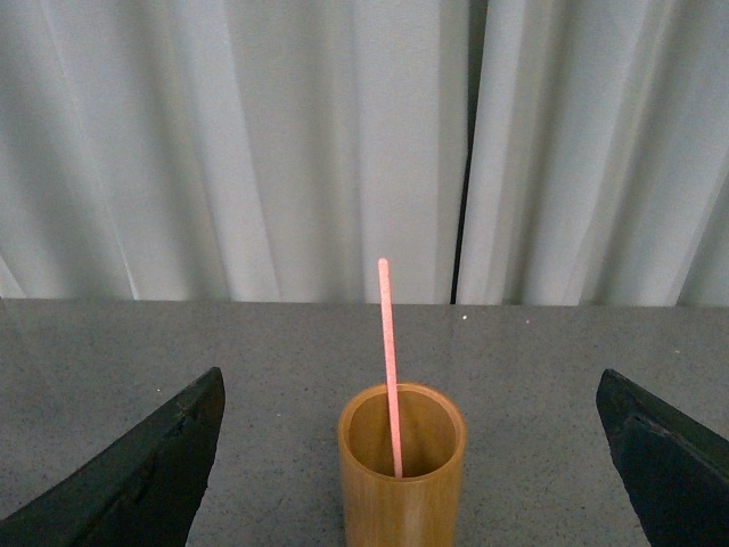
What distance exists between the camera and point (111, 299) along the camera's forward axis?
28.06 inches

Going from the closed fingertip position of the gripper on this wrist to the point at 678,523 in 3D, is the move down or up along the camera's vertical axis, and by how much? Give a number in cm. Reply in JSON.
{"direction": "down", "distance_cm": 2.0}

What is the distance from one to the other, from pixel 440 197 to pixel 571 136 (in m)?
0.168

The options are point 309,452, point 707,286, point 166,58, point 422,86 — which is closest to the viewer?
point 309,452

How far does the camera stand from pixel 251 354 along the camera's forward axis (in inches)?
21.74

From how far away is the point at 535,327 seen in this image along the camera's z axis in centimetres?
59.1

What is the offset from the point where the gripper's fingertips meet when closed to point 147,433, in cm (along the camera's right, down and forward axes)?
(-4.5, 0.4, -2.4)

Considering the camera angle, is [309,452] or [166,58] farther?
[166,58]

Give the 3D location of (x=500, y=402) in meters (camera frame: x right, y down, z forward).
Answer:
(0.143, 0.130, 0.477)

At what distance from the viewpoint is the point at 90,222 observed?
653 millimetres

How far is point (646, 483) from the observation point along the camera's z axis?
84 millimetres

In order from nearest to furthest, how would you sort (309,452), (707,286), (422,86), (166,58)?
(309,452), (422,86), (166,58), (707,286)

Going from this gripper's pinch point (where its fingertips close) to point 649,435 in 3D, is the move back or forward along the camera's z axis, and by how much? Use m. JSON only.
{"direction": "back", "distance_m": 0.017}

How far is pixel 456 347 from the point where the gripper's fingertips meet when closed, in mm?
473

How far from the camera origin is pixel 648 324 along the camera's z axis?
59.3cm

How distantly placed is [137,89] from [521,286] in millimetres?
561

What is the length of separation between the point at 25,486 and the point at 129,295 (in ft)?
1.087

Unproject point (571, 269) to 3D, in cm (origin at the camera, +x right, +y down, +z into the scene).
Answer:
(27.5, -1.3, 60.4)

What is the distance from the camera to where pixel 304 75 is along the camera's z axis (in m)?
0.505

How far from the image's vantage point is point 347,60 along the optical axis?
19.94 inches

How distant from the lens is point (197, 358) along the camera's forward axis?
54.8 cm

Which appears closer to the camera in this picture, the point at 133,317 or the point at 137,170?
the point at 137,170

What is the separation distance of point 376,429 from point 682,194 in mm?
492

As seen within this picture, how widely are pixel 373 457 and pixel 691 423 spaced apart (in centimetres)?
27.3

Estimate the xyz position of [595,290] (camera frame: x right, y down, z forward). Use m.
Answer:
(0.339, 0.016, 0.665)

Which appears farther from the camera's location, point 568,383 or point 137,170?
point 137,170

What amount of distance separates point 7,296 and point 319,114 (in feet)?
1.841
